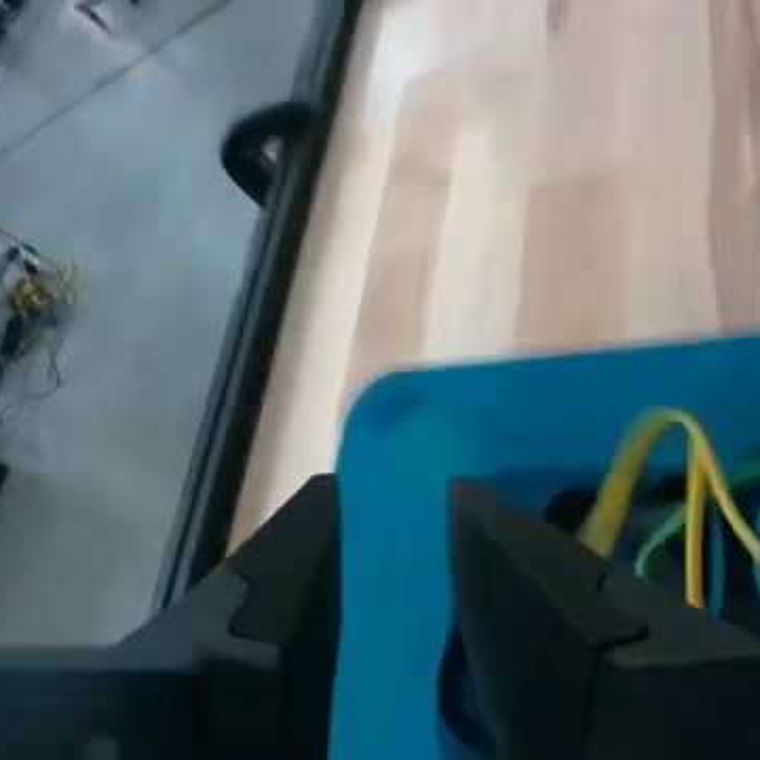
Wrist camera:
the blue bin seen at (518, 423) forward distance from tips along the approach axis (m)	0.108
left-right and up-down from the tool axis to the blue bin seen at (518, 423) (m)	0.049 to the right, 0.032 down
